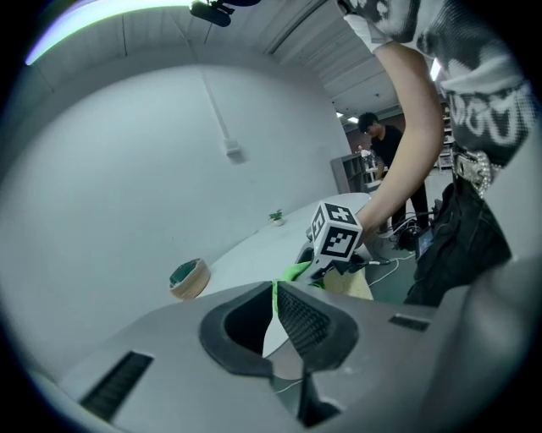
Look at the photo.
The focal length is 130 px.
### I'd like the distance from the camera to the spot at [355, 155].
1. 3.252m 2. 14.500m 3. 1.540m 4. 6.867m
3

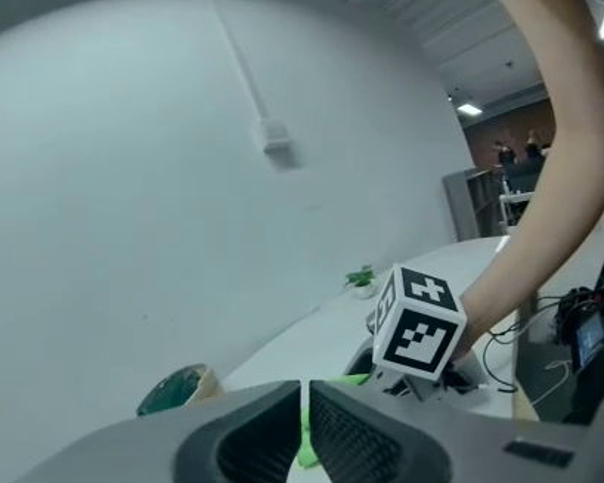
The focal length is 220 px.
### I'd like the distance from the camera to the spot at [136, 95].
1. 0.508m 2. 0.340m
1

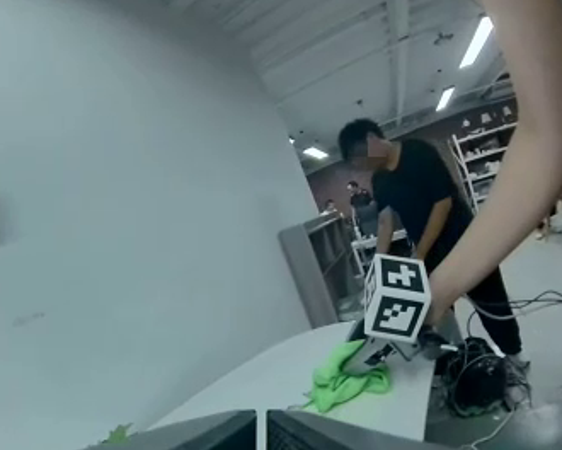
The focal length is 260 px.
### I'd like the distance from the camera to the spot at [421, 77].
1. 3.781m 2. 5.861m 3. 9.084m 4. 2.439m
1

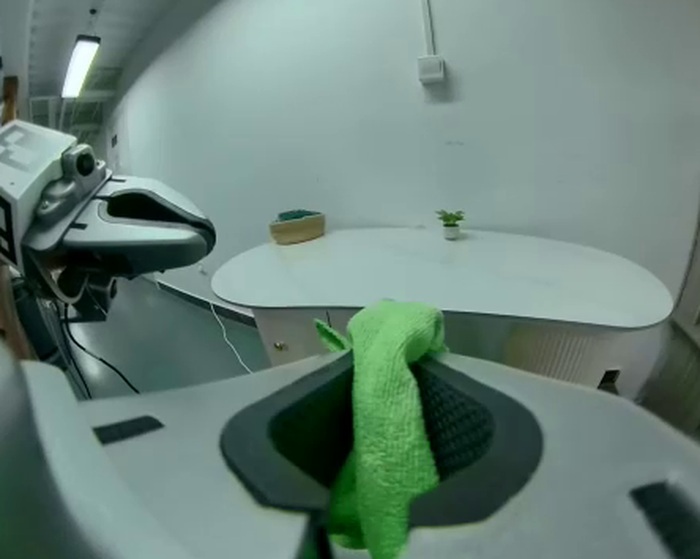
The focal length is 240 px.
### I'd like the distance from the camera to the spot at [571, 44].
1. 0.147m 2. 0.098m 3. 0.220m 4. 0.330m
4

